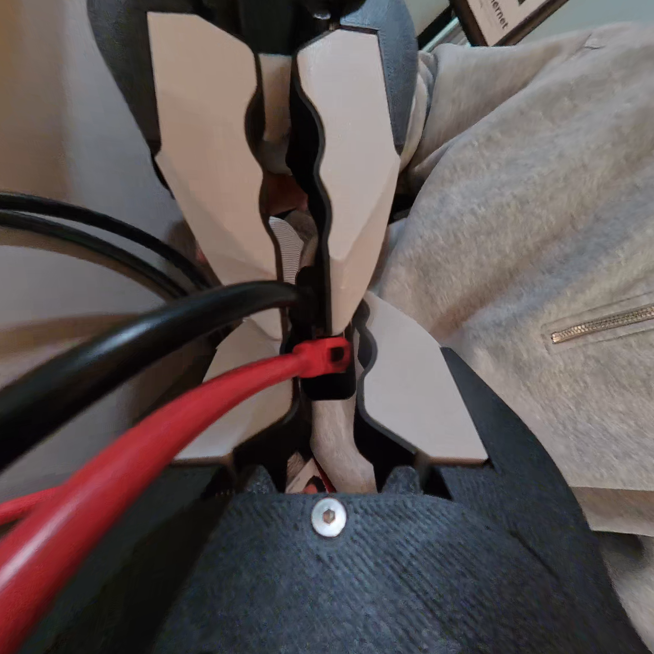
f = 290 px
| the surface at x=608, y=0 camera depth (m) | 1.170 |
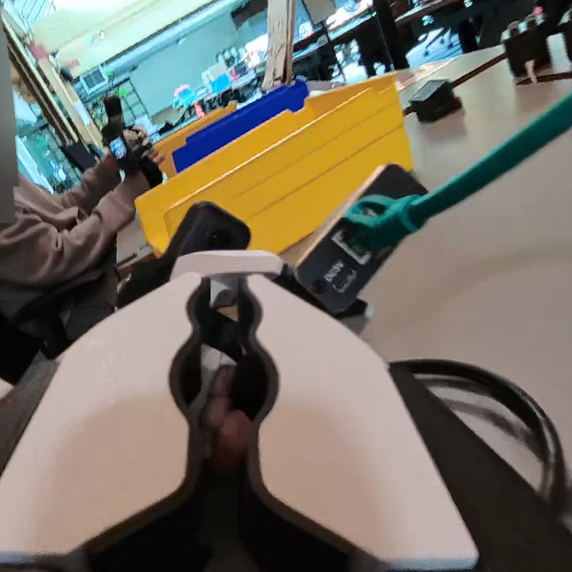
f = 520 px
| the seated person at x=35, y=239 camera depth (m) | 1.047 |
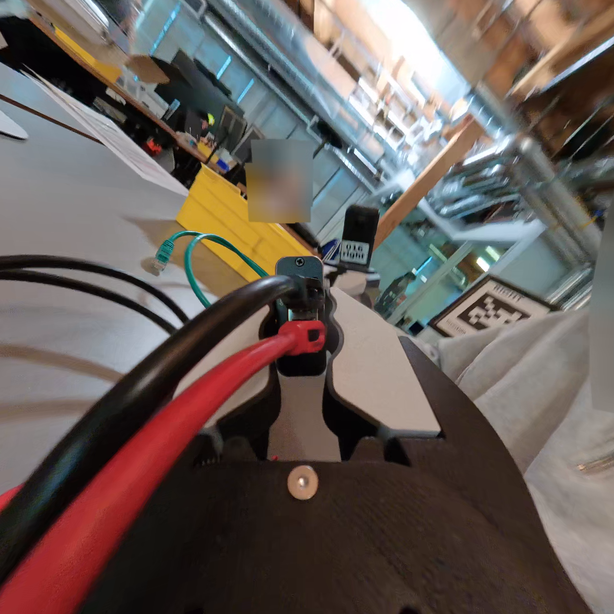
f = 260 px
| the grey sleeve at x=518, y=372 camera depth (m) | 0.342 |
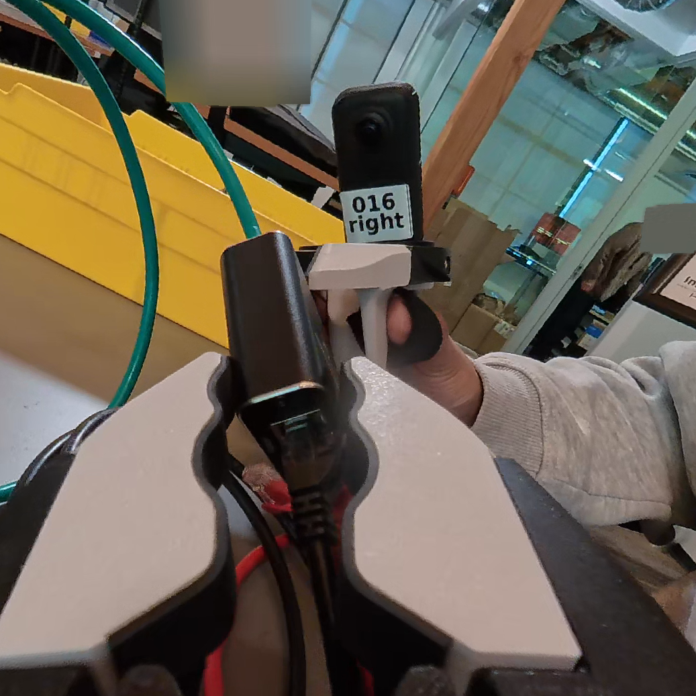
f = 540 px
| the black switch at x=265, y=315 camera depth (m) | 0.132 |
